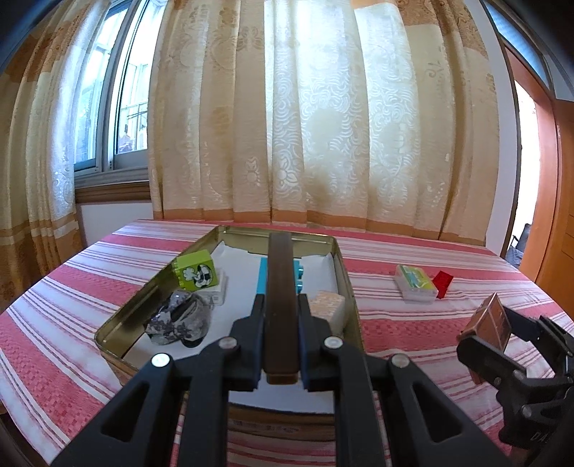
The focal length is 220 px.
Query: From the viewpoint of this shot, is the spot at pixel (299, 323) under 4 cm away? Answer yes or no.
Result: No
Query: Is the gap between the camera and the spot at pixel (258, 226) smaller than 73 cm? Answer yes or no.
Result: Yes
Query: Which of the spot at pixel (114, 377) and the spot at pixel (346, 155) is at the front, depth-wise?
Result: The spot at pixel (114, 377)
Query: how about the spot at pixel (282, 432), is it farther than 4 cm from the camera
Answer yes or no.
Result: Yes
